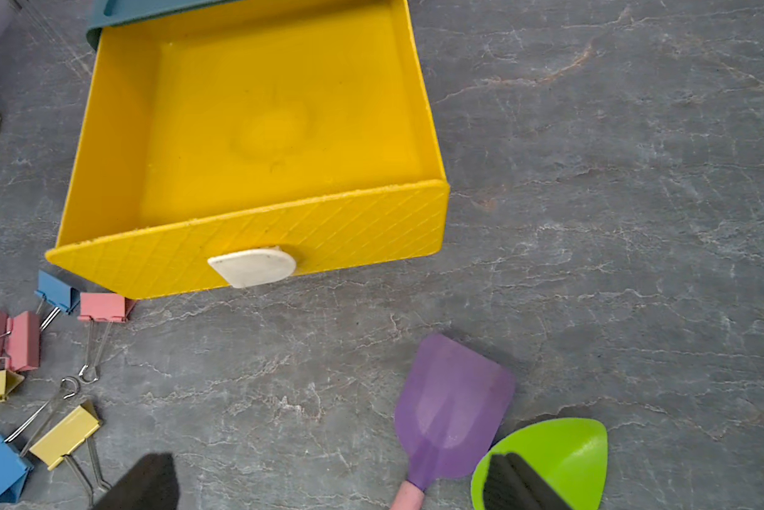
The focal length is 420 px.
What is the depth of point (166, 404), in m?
0.370
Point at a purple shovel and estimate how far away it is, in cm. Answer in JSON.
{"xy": [458, 388], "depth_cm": 31.8}
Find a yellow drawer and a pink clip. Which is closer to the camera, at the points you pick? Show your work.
Yellow drawer: at (258, 134), depth ≈ 26.9 cm
Pink clip: at (103, 307), depth ≈ 40.6 cm
Comparison: 26.9 < 40.6
Closer to the camera: yellow drawer
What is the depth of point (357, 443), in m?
0.330
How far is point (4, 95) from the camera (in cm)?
61.5
